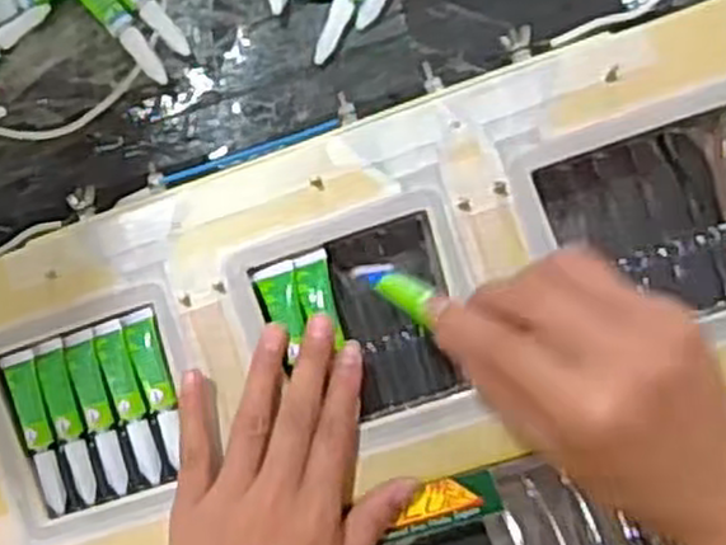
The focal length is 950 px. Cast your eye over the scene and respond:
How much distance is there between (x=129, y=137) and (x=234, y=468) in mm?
187

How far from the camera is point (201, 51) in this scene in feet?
1.614

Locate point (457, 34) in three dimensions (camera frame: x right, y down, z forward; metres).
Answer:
(0.043, -0.116, 0.503)

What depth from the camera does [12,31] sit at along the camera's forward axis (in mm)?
481

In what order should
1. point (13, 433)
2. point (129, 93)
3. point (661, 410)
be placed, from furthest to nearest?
point (129, 93) → point (13, 433) → point (661, 410)

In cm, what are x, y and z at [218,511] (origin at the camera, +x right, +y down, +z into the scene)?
(-6.4, 10.6, 41.2)

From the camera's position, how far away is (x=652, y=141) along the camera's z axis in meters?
0.472

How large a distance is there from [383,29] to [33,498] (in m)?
0.291

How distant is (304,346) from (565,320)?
0.127 m

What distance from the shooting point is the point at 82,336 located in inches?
17.84

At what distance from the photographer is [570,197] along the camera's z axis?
47.6cm

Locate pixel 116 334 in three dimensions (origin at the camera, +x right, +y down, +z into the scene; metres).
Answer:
(-0.119, 0.030, 0.451)

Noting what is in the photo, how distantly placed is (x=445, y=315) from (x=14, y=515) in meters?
0.229

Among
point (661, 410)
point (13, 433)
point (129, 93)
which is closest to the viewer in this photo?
point (661, 410)

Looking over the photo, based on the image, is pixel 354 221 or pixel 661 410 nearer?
pixel 661 410

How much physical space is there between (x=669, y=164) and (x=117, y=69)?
0.267 metres

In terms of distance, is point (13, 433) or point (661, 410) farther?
point (13, 433)

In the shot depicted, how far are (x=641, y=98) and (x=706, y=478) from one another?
0.588 feet

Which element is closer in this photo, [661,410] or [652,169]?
[661,410]

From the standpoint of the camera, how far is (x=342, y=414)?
0.436 m

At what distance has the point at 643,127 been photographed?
469mm

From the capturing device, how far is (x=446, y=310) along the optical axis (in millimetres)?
399

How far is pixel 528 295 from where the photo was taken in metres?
0.376
